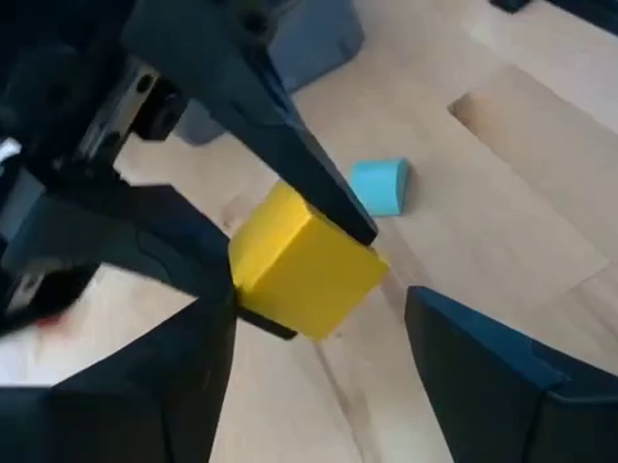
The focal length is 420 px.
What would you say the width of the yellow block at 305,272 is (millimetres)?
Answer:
38 millimetres.
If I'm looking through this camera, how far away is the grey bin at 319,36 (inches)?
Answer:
12.2 inches.
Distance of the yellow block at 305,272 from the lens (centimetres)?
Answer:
10.3 centimetres.
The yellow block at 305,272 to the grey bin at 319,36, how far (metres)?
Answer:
0.260 metres.
